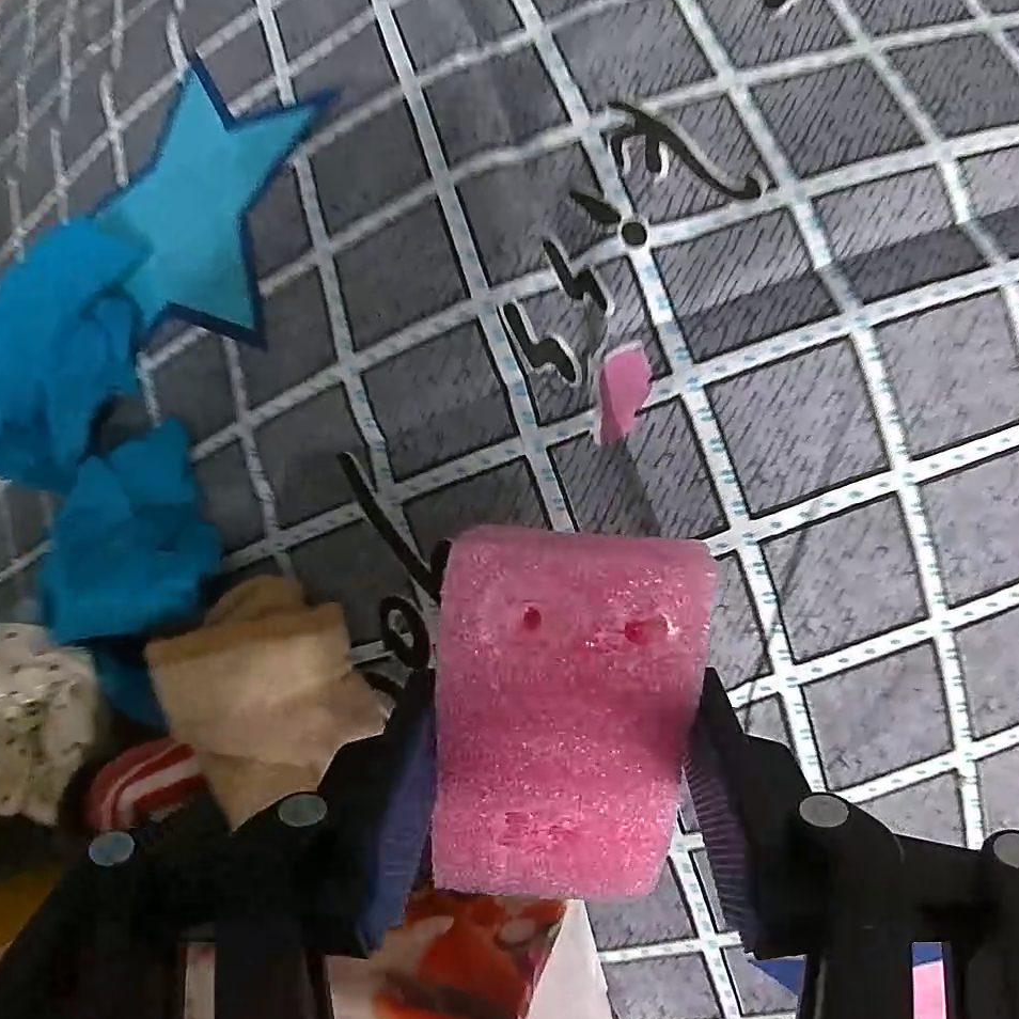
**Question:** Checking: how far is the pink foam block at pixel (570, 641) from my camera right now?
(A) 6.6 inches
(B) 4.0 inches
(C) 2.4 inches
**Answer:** (B)

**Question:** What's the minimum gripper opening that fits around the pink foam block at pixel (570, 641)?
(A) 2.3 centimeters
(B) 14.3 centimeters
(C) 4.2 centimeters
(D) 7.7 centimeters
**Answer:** (C)

